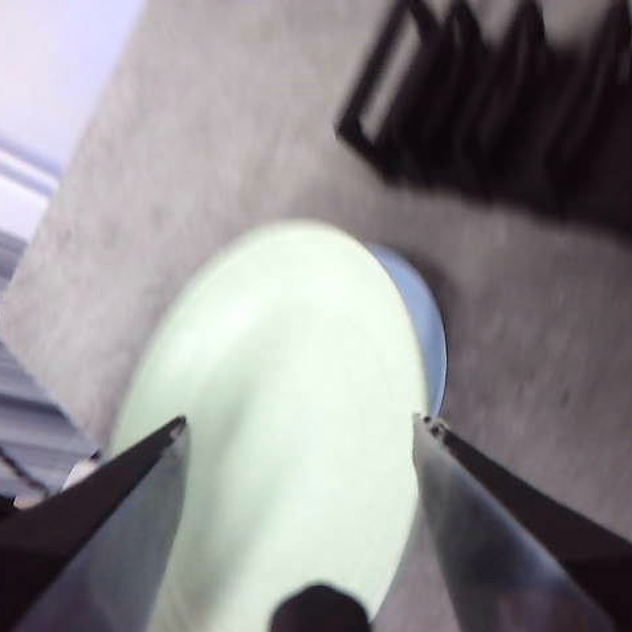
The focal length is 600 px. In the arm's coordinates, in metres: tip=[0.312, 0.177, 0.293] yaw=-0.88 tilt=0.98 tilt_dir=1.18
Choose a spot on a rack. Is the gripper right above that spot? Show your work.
Rack: pixel (541, 107)
Where the gripper would land: (593, 540)
Gap right in the picture ≈ 0.026 m (as if seen from straight overhead; perspective puts the point's pixel left of the landing spot)
Gap up in the picture ≈ 0.284 m
Picture right, in the arm's axes = (cos(yaw), sin(yaw)) = (cos(-0.88), sin(-0.88)) = (0.637, -0.771)
Picture up, in the arm's axes = (-sin(yaw), cos(yaw)) = (0.771, 0.637)
Move = gap right × picture right + gap up × picture up = 0.026 × (0.637, -0.771) + 0.284 × (0.771, 0.637) = (0.236, 0.161) m
New position = tip + move = (0.312, 0.177) + (0.236, 0.161) = (0.548, 0.338) m
Length of the move = √(0.236² + 0.161²) = 0.286 m
Lined up (within 0.02 m)? 0.286 ≥ 0.02, so no
